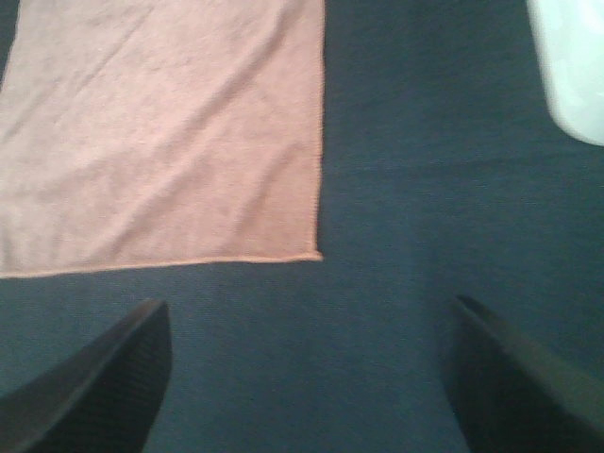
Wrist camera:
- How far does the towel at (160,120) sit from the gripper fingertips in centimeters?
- approx. 33.9 cm
